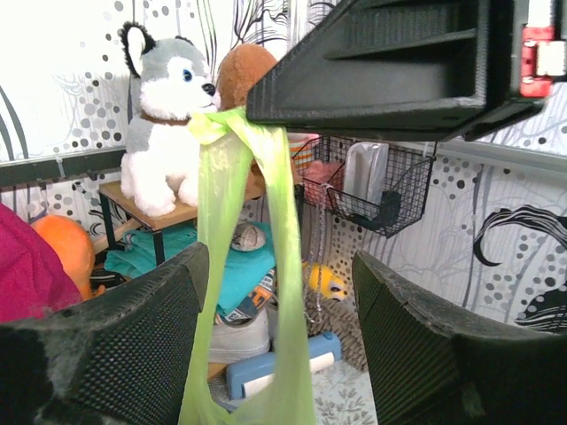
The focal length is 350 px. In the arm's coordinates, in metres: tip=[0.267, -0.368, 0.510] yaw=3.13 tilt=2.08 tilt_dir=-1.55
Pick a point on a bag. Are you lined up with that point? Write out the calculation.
Bag: pixel (229, 141)
Spot straight below the gripper: (279, 253)
Gap right in the image: about -0.022 m
Gap up in the image: about -0.001 m
Image right, in the arm's axes = (cos(yaw), sin(yaw)) = (cos(3.13), sin(3.13)) = (-1.000, 0.012)
Image up, in the arm's axes = (-sin(yaw), cos(yaw)) = (-0.012, -1.000)
Move = gap right * image right + gap up * image up = -0.022 * (-1.000, 0.012) + (-0.001) * (-0.012, -1.000) = (0.022, 0.001) m
New position = tip + move = (0.267, -0.368) + (0.022, 0.001) = (0.289, -0.367) m
Length of the move = sqrt(0.022^2 + 0.001^2) = 0.022 m
Lined up (within 0.02 m)? 0.022 >= 0.02, so no
